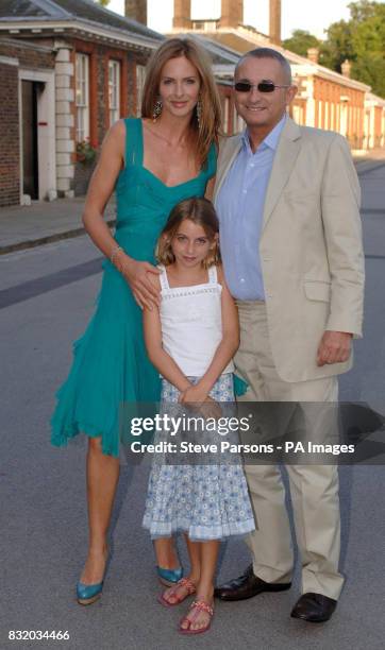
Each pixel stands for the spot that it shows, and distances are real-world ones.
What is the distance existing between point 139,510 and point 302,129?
79.7 inches

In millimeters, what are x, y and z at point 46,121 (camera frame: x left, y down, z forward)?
(3491, -4862, 24938)

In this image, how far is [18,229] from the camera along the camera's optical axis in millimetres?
17359

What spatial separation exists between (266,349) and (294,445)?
0.34 m

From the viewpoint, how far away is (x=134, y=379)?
370 centimetres

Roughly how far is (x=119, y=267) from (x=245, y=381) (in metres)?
0.60

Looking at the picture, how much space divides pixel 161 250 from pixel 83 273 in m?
9.65

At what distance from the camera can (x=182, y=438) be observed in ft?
11.7

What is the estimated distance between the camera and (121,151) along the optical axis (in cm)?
364

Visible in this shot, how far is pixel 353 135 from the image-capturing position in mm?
79000

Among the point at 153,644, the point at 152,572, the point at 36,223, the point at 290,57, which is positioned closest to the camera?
the point at 153,644

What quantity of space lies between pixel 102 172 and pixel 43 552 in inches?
61.7

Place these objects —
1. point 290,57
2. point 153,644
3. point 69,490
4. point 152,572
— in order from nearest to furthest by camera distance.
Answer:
point 153,644 → point 152,572 → point 69,490 → point 290,57

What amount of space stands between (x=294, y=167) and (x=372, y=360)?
489cm

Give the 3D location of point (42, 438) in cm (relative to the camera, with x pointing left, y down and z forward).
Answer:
(85, 64, 593)

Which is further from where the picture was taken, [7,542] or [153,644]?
[7,542]

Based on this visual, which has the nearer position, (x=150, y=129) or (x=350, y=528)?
(x=150, y=129)

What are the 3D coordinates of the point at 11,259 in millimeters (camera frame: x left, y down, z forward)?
(2478, -894, 14273)

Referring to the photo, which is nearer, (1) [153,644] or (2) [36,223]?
(1) [153,644]

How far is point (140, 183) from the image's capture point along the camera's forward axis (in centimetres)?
361

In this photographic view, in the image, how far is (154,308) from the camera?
352cm

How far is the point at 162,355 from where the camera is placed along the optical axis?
3.53 m

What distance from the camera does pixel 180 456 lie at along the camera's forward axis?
3.56m
